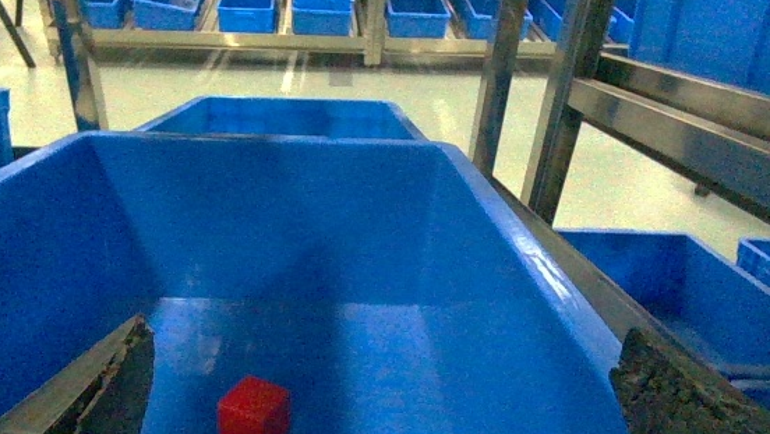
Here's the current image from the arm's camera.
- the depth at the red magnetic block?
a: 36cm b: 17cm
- a
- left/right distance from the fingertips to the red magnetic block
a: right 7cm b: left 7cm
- b
